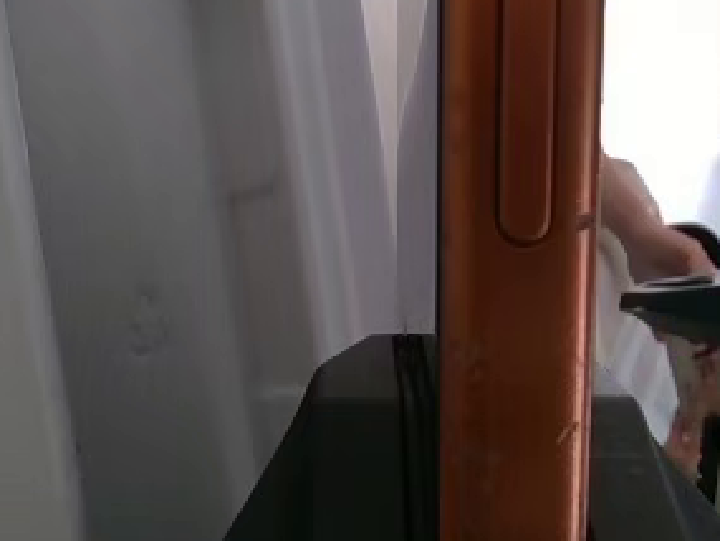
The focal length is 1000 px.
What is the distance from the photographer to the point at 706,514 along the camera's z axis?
0.232ft

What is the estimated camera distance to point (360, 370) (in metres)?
0.081

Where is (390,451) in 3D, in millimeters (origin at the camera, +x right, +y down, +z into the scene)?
(2, 13, 72)

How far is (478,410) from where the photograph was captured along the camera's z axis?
0.060 metres

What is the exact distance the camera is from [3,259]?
86 millimetres

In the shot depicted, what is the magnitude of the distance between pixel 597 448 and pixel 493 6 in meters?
0.033

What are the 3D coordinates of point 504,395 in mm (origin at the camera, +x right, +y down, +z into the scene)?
(9, 8, 60)

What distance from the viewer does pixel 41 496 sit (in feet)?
0.276

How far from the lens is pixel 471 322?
6.1 cm

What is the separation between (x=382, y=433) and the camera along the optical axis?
74 mm

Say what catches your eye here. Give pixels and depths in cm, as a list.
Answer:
- phone [519,175]: 6.1 cm

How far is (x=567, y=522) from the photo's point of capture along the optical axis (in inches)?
2.36
